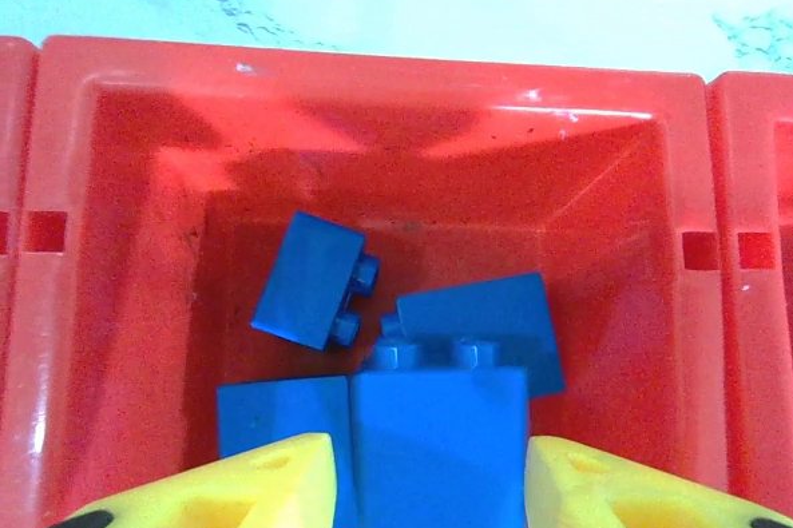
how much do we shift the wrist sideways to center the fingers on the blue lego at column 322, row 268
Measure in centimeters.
2.8 centimeters left, more or less.
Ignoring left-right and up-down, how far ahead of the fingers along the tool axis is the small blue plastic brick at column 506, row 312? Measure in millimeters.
48 millimeters more.
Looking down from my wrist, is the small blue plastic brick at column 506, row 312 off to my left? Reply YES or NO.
NO.
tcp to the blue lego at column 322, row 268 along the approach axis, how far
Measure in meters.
That'd be 0.050 meters.
